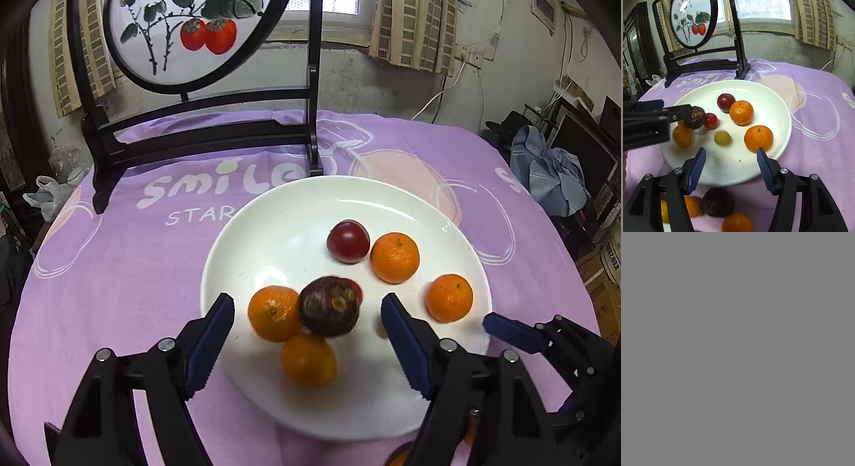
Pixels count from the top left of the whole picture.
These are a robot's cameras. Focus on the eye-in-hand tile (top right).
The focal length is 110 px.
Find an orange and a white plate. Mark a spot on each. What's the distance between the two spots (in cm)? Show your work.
Orange: at (758, 138), depth ≈ 14.7 cm
White plate: at (767, 93), depth ≈ 23.1 cm
Difference across the image ≈ 9.6 cm
Depth difference = 23.1 - 14.7 = 8.4 cm
Distance = √(difference across the image² + depth difference²) = √(9.6² + 8.4²) = 12.8 cm
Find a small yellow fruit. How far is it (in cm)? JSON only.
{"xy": [722, 138], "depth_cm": 17.1}
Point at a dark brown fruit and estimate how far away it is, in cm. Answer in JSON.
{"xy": [695, 118], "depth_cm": 17.3}
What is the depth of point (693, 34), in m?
0.28
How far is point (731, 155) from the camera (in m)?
0.17
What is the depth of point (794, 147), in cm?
15.9
